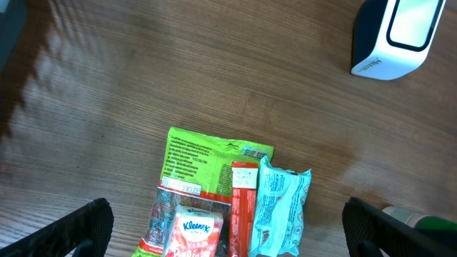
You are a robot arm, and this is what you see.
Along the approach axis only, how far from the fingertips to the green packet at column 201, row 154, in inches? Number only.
6.8
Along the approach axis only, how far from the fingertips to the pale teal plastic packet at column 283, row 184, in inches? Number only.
6.2
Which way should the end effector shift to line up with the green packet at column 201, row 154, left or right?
left
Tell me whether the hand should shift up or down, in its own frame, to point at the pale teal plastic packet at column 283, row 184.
down
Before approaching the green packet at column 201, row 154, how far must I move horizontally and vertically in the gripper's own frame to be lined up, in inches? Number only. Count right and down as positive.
(-1.3, 3.2)
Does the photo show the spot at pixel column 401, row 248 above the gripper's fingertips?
no
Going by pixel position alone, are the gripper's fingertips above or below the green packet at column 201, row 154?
below
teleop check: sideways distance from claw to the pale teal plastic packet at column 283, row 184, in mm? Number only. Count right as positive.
68
